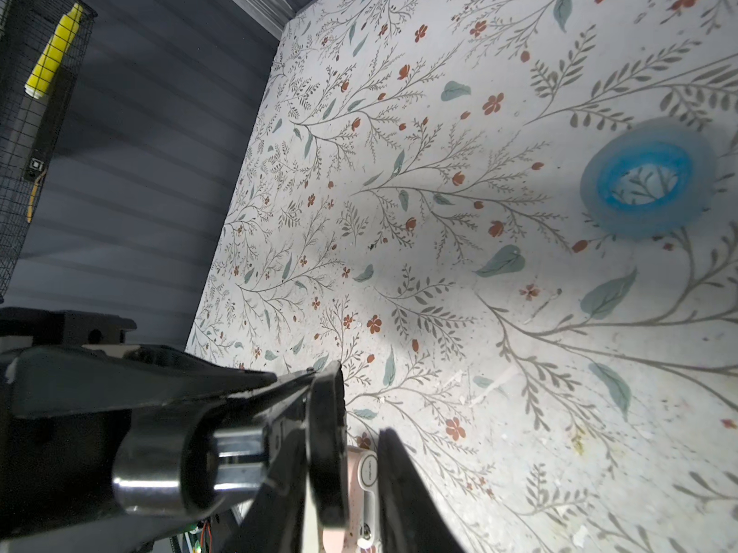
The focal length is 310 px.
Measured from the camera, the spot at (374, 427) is 27.1cm away.
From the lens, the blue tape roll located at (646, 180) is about 17.9cm away.
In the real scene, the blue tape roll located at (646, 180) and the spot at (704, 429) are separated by 11.5cm, point to point.
